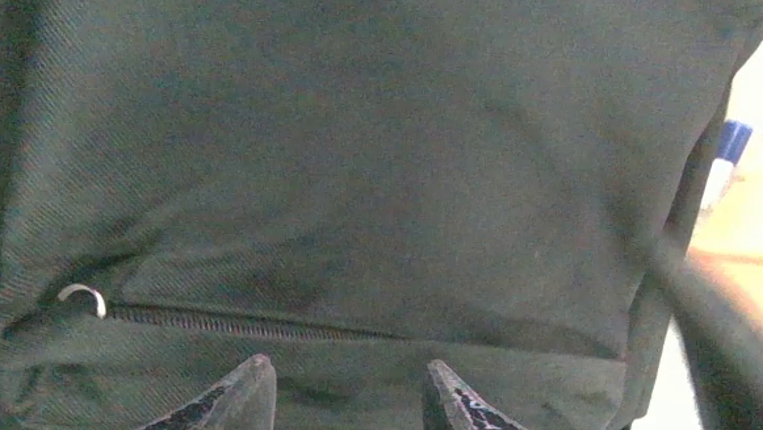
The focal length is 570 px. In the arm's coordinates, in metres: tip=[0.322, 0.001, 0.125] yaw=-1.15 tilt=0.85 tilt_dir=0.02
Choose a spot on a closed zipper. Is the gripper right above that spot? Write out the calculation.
Closed zipper: at (235, 325)
Spot straight below the gripper: (320, 352)
Gap right in the image ≈ -0.025 m
Gap up in the image ≈ 0.009 m
Image right, in the arm's axes = (cos(yaw), sin(yaw)) = (cos(-1.15), sin(-1.15)) = (0.408, -0.913)
Image up, in the arm's axes = (-sin(yaw), cos(yaw)) = (0.913, 0.408)
Move = gap right × image right + gap up × image up = -0.025 × (0.408, -0.913) + 0.009 × (0.913, 0.408) = (-0.002, 0.026) m
New position = tip + move = (0.322, 0.001) + (-0.002, 0.026) = (0.320, 0.027) m
Length of the move = √((-0.002)² + 0.026²) = 0.026 m
Lined up (within 0.02 m)? 0.026 ≥ 0.02, so no
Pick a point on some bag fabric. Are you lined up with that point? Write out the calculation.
Bag fabric: at (340, 154)
Spot straight below the gripper: (320, 352)
Gap right in the image ≈ 0.009 m
Gap up in the image ≈ 0.059 m
Image right, in the arm's axes = (cos(yaw), sin(yaw)) = (cos(-1.15), sin(-1.15)) = (0.408, -0.913)
Image up, in the arm's axes = (-sin(yaw), cos(yaw)) = (0.913, 0.408)
Move = gap right × image right + gap up × image up = 0.009 × (0.408, -0.913) + 0.059 × (0.913, 0.408) = (0.058, 0.016) m
New position = tip + move = (0.322, 0.001) + (0.058, 0.016) = (0.380, 0.017) m
Length of the move = √(0.058² + 0.016²) = 0.060 m
Lined up (within 0.02 m)? 0.060 ≥ 0.02, so no
